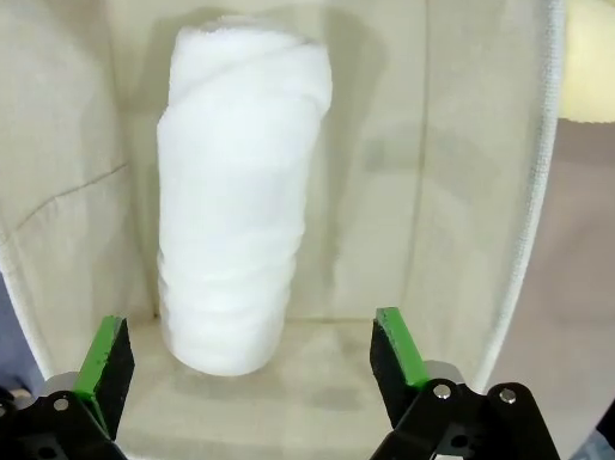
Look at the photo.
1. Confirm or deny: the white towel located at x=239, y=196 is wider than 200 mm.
No.
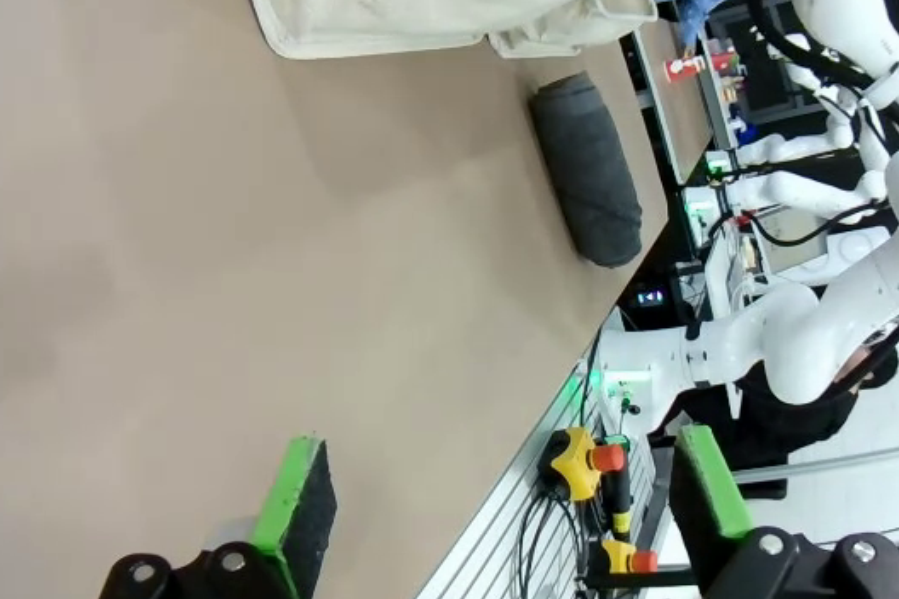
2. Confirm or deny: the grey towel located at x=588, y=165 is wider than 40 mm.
Yes.
